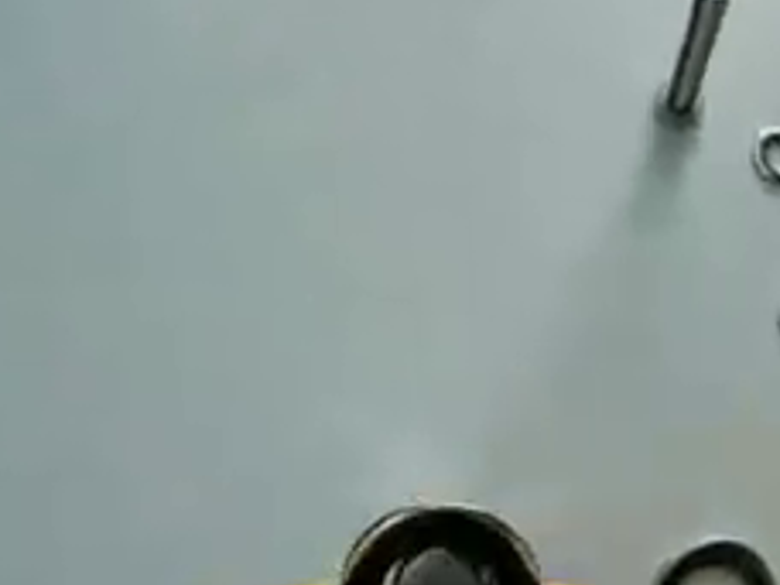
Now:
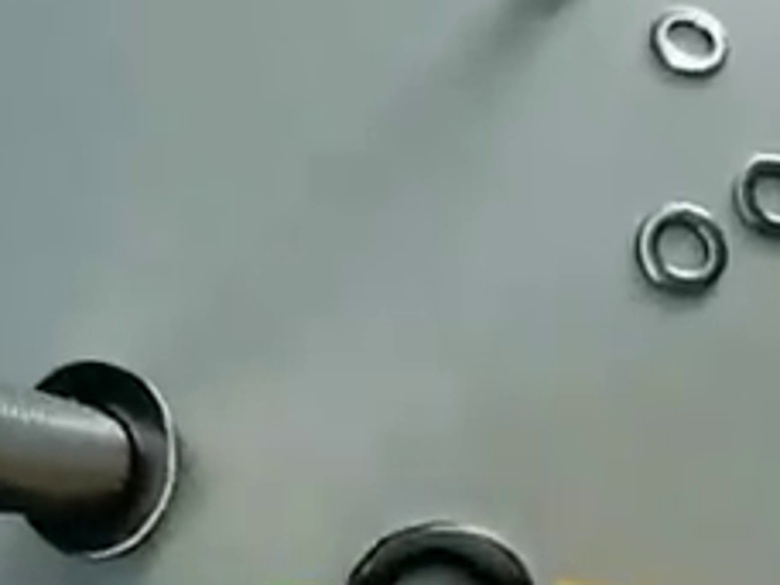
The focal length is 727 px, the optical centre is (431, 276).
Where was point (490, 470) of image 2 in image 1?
[725, 496]
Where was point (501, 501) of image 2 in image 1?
[736, 515]
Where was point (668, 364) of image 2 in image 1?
out of view
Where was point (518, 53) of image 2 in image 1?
[668, 195]
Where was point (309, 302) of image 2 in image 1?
[579, 415]
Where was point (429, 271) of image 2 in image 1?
[654, 374]
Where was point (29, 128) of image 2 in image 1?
[296, 324]
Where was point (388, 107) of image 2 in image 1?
[591, 259]
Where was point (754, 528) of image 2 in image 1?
out of view
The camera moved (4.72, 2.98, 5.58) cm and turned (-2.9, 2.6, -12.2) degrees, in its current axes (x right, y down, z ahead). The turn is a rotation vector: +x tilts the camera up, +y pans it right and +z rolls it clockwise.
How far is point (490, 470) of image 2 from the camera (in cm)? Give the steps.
In image 1: (725, 496)
Lens distortion: too large to triangulate
Depth: about 12.9 cm
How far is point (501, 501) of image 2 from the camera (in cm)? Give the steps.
In image 1: (736, 515)
Lens distortion: too large to triangulate
Depth: about 12.7 cm
